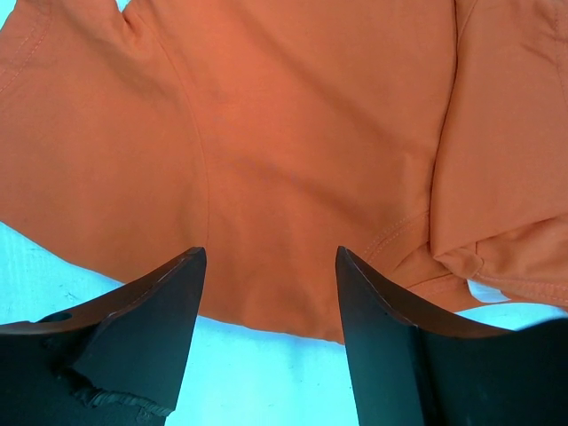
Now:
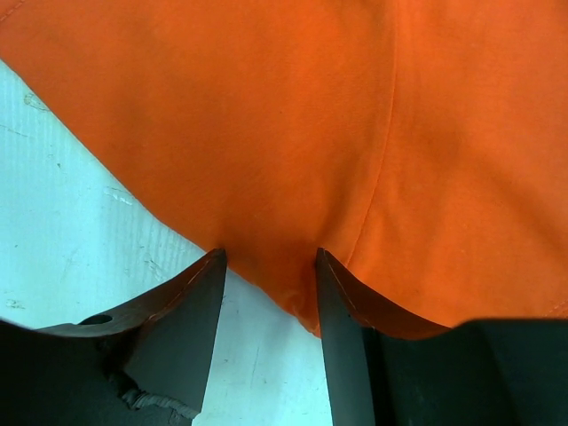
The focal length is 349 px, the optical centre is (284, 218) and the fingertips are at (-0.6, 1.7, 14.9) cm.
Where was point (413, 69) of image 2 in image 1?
[210, 125]
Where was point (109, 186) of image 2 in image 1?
[29, 248]
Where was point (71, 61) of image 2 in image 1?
out of view
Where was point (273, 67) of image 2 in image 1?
[123, 145]
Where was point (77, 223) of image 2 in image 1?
[11, 279]
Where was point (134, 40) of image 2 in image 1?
[28, 150]
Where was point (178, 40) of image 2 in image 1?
[59, 143]
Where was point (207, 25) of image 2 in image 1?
[75, 131]
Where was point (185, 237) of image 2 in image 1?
[90, 269]
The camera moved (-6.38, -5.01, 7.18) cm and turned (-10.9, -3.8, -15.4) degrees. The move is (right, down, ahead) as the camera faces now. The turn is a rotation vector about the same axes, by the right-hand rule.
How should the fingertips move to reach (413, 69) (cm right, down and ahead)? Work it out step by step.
Same point in image 1: (210, 125)
Lens distortion: small
Corrected for the turn = (210, 125) rotated by (10.9, 3.8, 15.4) degrees = (267, 36)
Shift in x = 267 - 413 = -146 px
Pixels from centre = 267 - 284 = -17 px
Depth = (focal length · move right - pixels from centre · move ahead) / shift = (349 · (-6.38) - (-17) · 7.18) / (-146) = (-2226.62 - (-122.06)) / (-146) = -2104.56 / (-146) = 14.4 cm
Right of the camera = (x - centre x) · depth / focal length = (413 - 284) · 14.4 / 349 = 5.3 cm
Down from the camera = (y - centre y) · depth / focal length = (69 - 218) · 14.4 / 349 = -6.1 cm
From the fingertips = (right, down, depth) - fingertips = (5.3, -6.1, 14.4) - (-0.6, 1.7, 14.9) = (5.9, -7.8, -0.5) cm
Between the fingers? no
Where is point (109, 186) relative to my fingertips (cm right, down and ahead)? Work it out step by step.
Same point in image 1: (29, 248)
Lens distortion: small
Corrected for the turn = (29, 248) rotated by (10.9, 3.8, 15.4) degrees = (68, 118)
Shift in y = 118 - 186 = -68 px
Pixels from centre = 118 - 218 = -100 px
Depth = (focal length · move down - pixels from centre · move ahead) / shift = (349 · (-5.01) - (-100) · 7.18) / (-68) = (-1748.49 - (-718)) / (-68) = -1030.49 / (-68) = 15.2 cm
Right of the camera = (x - centre x) · depth / focal length = (109 - 284) · 15.2 / 349 = -7.6 cm
Down from the camera = (y - centre y) · depth / focal length = (186 - 218) · 15.2 / 349 = -1.4 cm
From the fingertips = (right, down, depth) - fingertips = (-7.6, -1.4, 15.2) - (-0.6, 1.7, 14.9) = (-7.0, -3.1, 0.3) cm
Between the fingers? no
